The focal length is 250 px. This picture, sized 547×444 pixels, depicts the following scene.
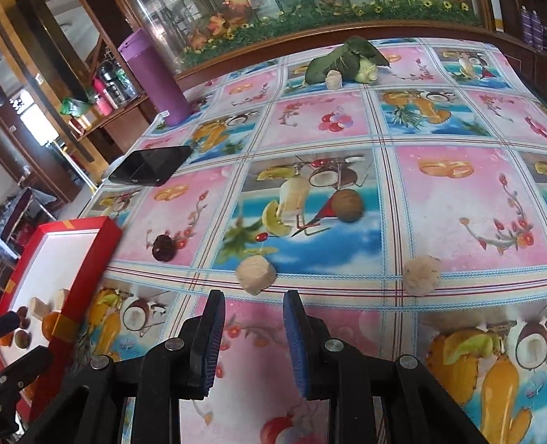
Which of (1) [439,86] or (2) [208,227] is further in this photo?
(1) [439,86]

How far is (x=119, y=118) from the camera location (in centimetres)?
128.8

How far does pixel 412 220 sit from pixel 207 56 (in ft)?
4.549

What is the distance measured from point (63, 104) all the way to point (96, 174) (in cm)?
84.1

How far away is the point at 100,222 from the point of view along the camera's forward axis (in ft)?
0.827

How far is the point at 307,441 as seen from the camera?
8.9cm

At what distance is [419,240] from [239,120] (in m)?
0.301

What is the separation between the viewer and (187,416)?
112mm

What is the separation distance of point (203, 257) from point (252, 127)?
7.92 inches

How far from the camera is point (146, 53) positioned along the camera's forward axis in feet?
1.127

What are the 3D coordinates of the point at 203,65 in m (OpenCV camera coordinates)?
(-0.349, -0.841, 1.115)

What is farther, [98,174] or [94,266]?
[98,174]

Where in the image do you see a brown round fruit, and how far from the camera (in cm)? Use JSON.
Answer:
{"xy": [346, 204], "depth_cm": 16.0}

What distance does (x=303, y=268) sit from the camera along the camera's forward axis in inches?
6.34

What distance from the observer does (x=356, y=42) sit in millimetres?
283

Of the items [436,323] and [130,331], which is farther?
[130,331]

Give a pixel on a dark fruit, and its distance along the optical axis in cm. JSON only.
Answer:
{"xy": [164, 246], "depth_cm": 20.3}

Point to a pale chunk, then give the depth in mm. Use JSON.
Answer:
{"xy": [256, 273], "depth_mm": 153}

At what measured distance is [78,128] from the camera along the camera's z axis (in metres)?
1.438

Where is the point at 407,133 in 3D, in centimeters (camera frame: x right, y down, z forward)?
(13.5, -8.8, 21.4)
